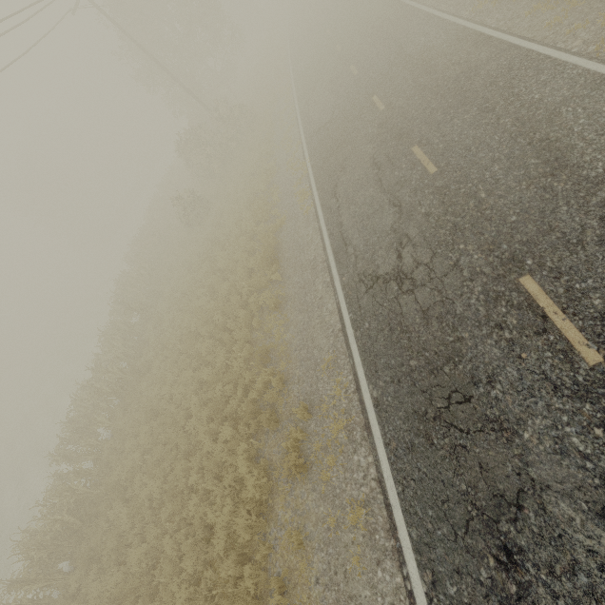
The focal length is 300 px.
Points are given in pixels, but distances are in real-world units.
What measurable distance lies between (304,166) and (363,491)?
13.1m

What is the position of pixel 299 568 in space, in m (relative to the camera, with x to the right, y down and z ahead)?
(-0.07, 5.19, 5.96)

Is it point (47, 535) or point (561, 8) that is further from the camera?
point (47, 535)

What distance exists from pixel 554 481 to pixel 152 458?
38.4 feet

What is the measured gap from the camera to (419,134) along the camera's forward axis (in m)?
9.32

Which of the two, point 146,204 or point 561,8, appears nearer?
point 561,8

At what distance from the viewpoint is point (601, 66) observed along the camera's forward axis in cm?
654

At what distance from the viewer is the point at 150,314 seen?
18.4m

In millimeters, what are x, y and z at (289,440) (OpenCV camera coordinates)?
(-299, 3220, 7097)

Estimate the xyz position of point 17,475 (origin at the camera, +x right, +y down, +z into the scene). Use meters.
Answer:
(-21.50, 13.02, 23.01)

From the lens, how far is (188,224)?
21169mm

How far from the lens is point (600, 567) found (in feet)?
11.5

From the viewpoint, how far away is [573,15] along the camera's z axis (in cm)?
792

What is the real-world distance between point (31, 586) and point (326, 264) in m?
14.6

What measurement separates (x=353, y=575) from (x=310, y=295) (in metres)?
6.61

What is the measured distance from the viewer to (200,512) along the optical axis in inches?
313

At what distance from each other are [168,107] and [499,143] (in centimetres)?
3312

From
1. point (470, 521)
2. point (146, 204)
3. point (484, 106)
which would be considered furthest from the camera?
point (146, 204)

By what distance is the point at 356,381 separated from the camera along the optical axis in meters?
6.96

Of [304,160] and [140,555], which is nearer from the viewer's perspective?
[140,555]

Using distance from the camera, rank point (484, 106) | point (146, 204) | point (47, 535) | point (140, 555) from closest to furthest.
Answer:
point (484, 106) → point (140, 555) → point (47, 535) → point (146, 204)

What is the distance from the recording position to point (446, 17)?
11.8m
